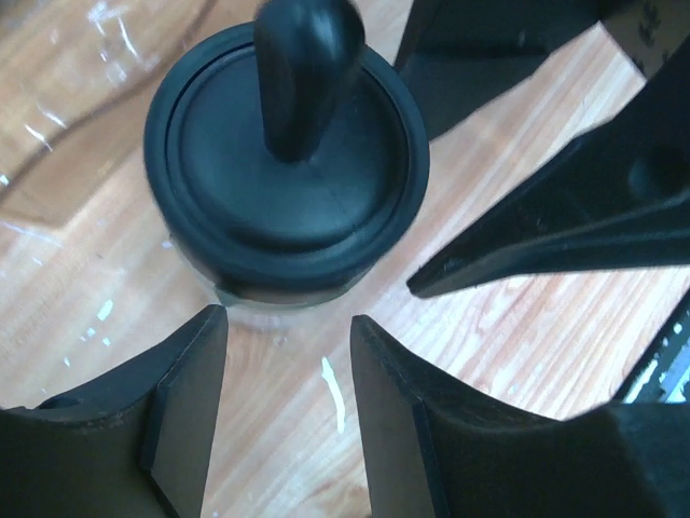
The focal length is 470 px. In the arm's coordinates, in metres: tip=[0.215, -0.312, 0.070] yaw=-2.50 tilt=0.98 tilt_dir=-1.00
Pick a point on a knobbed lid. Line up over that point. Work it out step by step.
Knobbed lid: at (289, 161)
Spot straight below the gripper: (273, 319)
Error right in the picture ≈ -0.006 m (measured parallel to the ground, though from here the point appears right of the landing spot)
Error up in the picture ≈ 0.032 m
Picture right, in the arm's axes = (cos(yaw), sin(yaw)) = (cos(-2.50), sin(-2.50)) = (-0.801, -0.598)
Picture up, in the arm's axes = (-sin(yaw), cos(yaw)) = (0.598, -0.801)
Move = error right × picture right + error up × picture up = -0.006 × (-0.801, -0.598) + 0.032 × (0.598, -0.801) = (0.024, -0.022) m
New position = tip + move = (0.215, -0.312) + (0.024, -0.022) = (0.239, -0.334) m
Distance to move = √(0.024² + (-0.022)²) = 0.033 m
Lined up before the move (within 0.02 m)? 0.033 ≥ 0.02, so no
